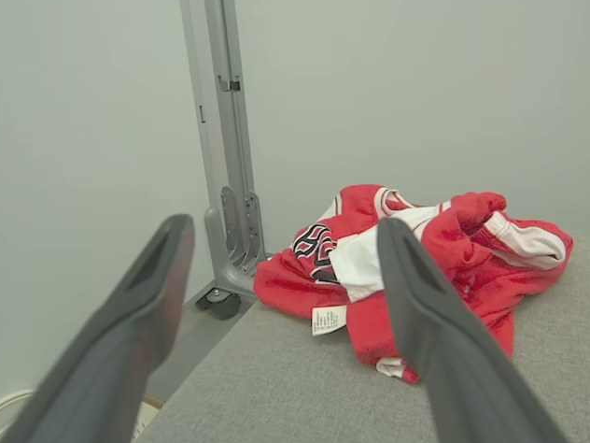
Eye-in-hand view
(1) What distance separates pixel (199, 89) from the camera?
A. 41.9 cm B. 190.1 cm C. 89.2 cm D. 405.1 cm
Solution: C
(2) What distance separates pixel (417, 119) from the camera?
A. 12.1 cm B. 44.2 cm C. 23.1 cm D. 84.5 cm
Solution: D
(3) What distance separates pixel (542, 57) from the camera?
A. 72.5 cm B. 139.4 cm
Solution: A
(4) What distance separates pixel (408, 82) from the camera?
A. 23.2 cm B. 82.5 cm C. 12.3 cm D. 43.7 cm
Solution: B
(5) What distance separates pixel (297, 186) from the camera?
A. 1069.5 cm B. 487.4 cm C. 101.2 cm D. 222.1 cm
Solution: C
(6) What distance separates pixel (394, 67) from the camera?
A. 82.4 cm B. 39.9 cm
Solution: A
